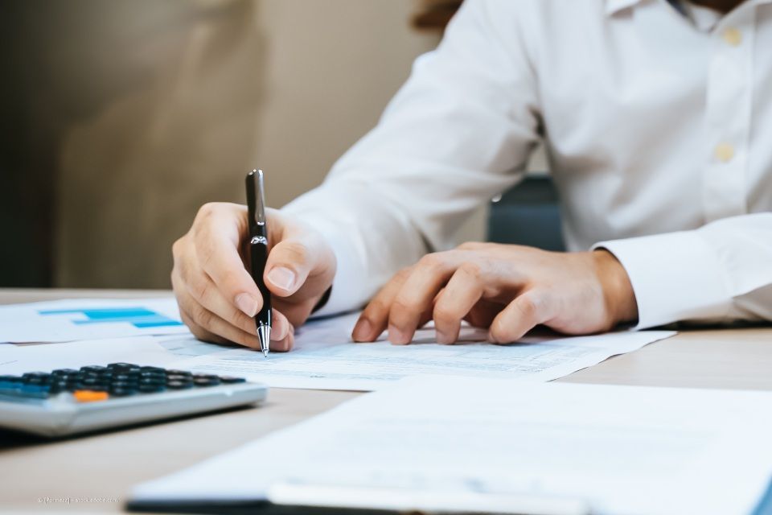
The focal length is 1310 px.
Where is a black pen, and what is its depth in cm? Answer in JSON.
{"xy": [258, 253], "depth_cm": 87.5}
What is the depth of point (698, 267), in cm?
96.3
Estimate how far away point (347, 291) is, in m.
1.06
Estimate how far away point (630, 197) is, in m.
1.25
